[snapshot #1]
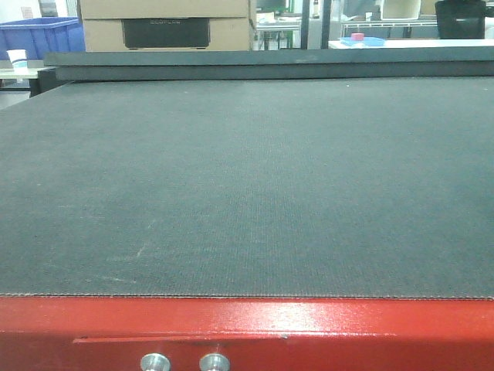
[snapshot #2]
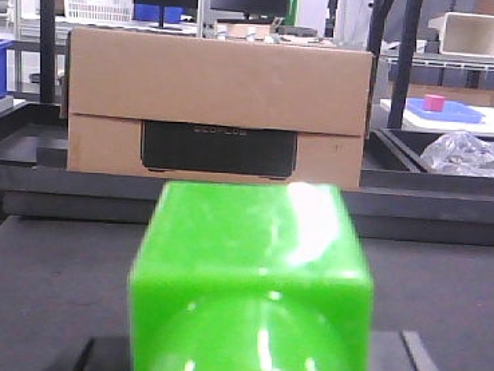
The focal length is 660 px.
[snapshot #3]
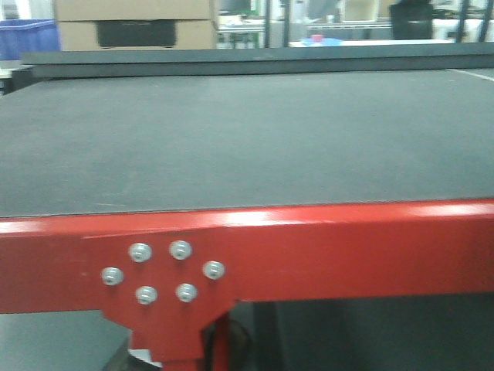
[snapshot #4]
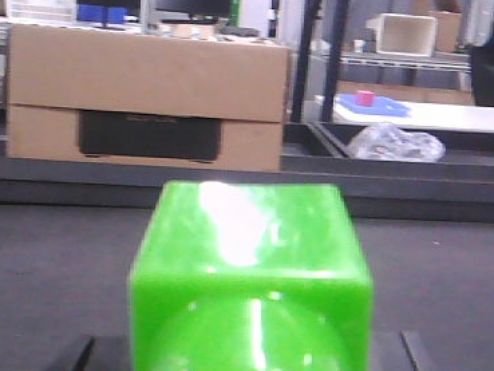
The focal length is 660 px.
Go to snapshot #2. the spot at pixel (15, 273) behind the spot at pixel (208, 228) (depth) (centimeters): 73.0
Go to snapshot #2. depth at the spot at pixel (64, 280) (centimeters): 82.4
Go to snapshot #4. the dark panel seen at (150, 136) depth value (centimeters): 109.4
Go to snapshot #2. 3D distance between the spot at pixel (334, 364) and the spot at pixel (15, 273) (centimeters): 81.3
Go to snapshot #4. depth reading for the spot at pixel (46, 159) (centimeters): 105.4
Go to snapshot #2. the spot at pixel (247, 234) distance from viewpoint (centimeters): 9.8
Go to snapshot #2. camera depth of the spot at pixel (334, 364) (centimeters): 8.2
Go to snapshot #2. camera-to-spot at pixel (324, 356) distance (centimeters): 8.1
